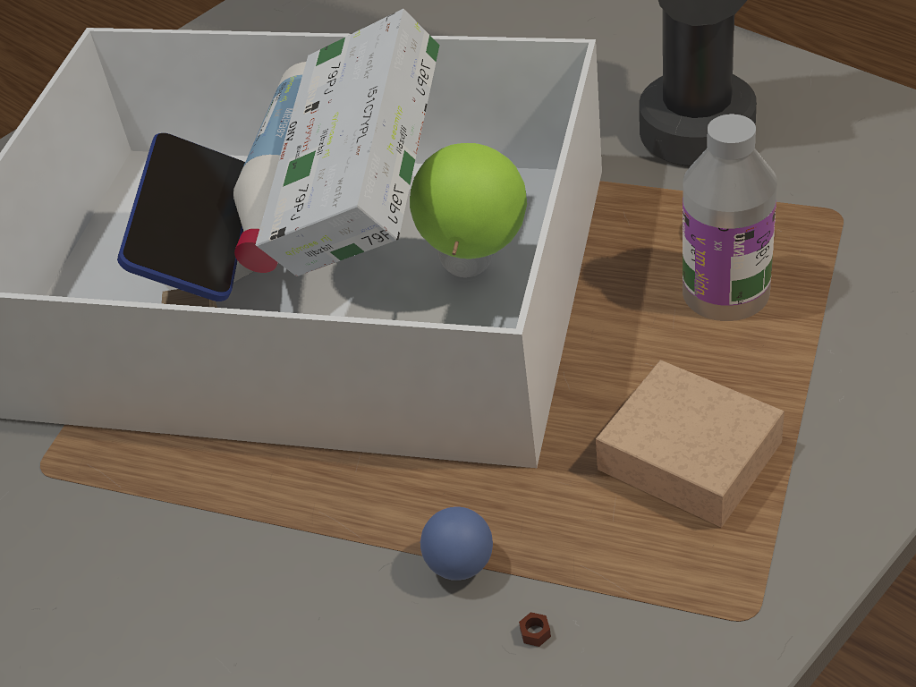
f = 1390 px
Question: Estimate the real-world distance between the bottle at [728, 224] and the phone at [184, 219]. I need it in mm. No need to be exact.
Answer: Roughly 367 millimeters.

Question: Say how far the surface at [450, 283] is from the ball at [456, 543]. I need it in mm. No need to be exact.
Answer: Roughly 262 millimeters.

Question: The surface at [479, 254] from the box at [350, 146], distance, in mm? No need to be exact.
Answer: Roughly 119 millimeters.

Question: What is the depth value of the phone at [184, 219], in mm? No need to be exact.
Answer: Roughly 958 millimeters.

Question: distance from camera to the box at [350, 146], in mm? No need to be exact.
Answer: Roughly 887 millimeters.

Question: Which one's nearer, the ball at [456, 543] or the surface at [450, 283]?
Answer: The ball at [456, 543].

Question: What's the depth to the bottle at [728, 224], in mm? No need to be exact.
Answer: Roughly 892 millimeters.

